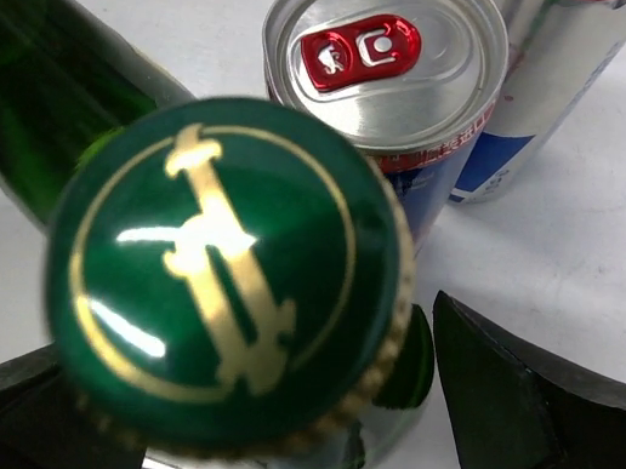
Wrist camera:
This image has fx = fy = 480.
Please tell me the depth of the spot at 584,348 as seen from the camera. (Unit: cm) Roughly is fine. about 20 cm
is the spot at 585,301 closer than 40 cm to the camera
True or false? true
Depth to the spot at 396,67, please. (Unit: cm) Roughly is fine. about 10 cm
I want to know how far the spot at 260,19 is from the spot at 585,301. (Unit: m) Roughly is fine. about 0.22 m
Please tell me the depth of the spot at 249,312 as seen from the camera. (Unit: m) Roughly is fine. about 0.07 m
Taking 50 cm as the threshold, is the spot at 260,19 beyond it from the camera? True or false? false
